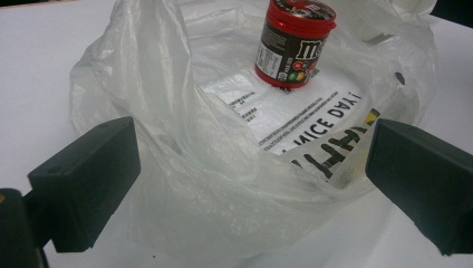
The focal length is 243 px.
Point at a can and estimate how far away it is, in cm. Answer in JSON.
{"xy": [294, 42], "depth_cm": 22.6}
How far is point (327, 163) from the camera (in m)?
0.157
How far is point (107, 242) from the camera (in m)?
0.136
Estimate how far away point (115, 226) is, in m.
0.143
